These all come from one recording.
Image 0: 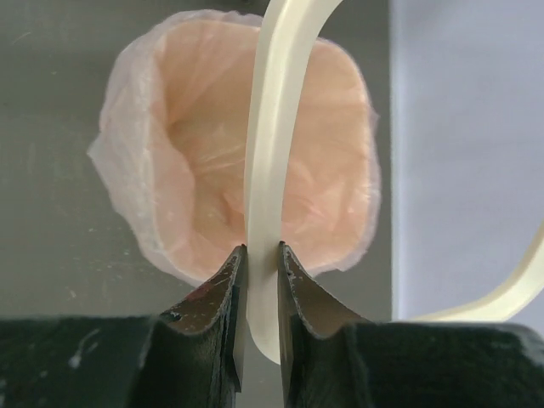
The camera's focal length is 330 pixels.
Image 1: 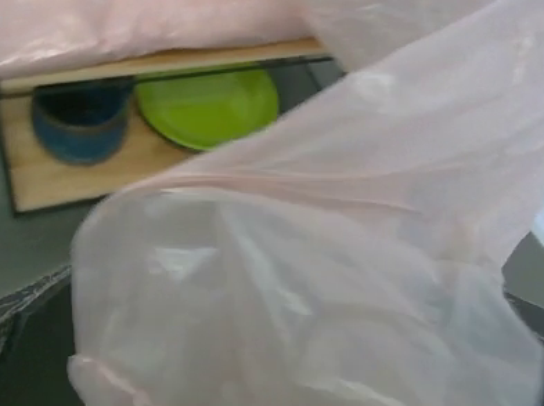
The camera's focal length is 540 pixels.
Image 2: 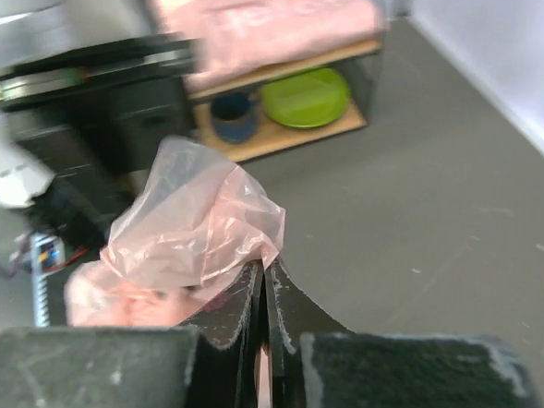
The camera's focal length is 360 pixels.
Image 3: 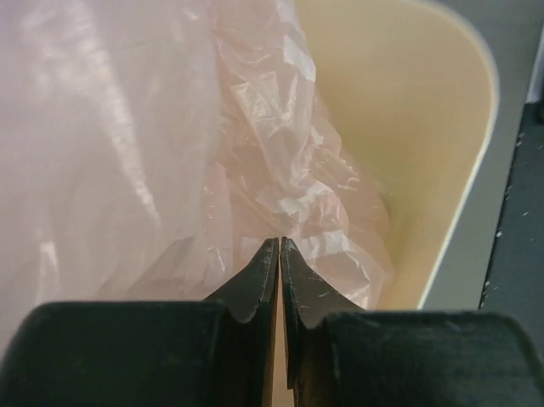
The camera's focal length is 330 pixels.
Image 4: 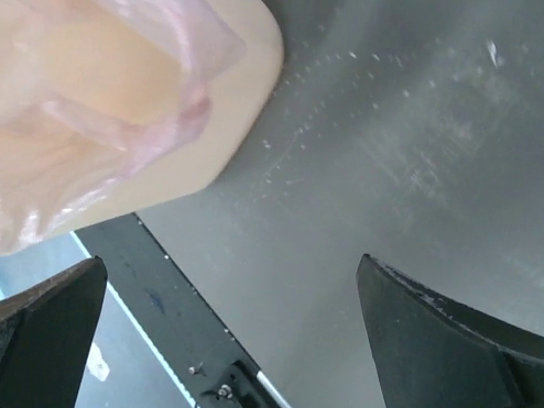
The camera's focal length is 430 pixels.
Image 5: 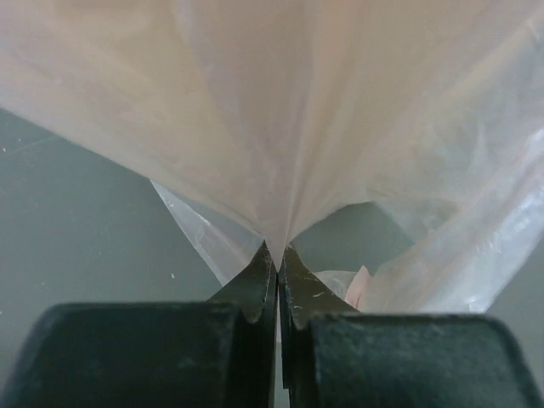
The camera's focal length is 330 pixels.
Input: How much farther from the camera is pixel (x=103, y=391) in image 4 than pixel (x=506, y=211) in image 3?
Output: 25.6 cm
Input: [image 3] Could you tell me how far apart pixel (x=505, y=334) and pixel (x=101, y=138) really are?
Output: 37.2 cm
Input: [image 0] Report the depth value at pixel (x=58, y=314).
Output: 43.7 cm
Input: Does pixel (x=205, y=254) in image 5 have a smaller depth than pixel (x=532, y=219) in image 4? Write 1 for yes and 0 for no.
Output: 0
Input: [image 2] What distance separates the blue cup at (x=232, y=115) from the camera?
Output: 61.5 cm
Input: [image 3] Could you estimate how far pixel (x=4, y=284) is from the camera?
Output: 31.6 cm
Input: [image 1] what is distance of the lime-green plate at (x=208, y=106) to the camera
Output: 56.7 cm
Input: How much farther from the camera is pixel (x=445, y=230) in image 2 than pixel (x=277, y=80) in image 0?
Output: 42.5 cm
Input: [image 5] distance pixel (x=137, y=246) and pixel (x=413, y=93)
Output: 26.9 cm
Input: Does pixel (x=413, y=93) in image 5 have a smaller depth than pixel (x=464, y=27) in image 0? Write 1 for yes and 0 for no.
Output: 1
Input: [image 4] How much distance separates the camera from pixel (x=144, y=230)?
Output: 46.9 cm
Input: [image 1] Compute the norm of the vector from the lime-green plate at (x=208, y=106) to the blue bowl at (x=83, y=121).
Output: 13.9 cm
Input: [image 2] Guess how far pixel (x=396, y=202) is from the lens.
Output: 57.0 cm
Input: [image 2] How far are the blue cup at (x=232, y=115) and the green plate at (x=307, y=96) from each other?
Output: 14.4 cm
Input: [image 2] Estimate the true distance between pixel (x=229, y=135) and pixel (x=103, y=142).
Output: 47.5 cm
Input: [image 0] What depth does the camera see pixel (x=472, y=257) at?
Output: 59.5 cm
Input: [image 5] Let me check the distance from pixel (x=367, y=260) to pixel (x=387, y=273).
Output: 1.7 cm
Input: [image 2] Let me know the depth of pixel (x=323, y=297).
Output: 50.3 cm
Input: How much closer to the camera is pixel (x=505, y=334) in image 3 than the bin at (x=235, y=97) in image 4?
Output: 26.3 cm
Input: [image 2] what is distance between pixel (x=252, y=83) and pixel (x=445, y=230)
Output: 35.5 cm
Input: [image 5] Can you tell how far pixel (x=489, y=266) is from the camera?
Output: 23.5 cm
